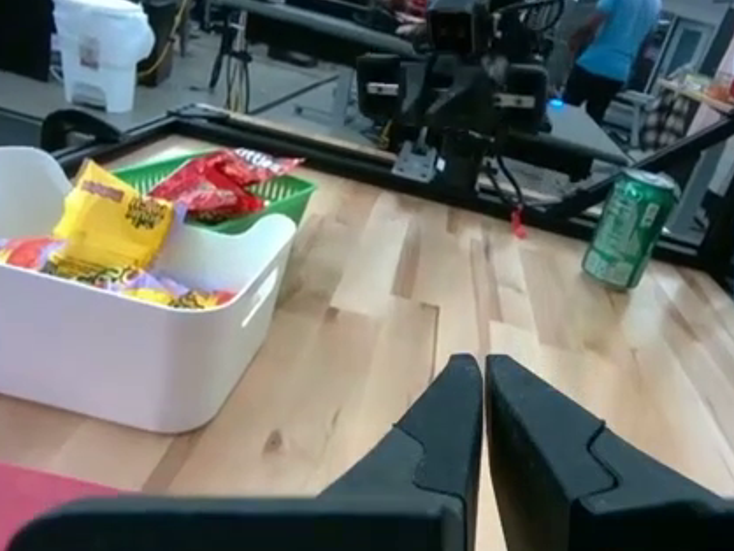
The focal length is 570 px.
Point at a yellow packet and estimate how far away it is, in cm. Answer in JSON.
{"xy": [113, 228], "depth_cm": 34.7}
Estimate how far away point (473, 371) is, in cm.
9.8
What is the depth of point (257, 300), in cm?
31.9
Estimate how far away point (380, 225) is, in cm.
61.9
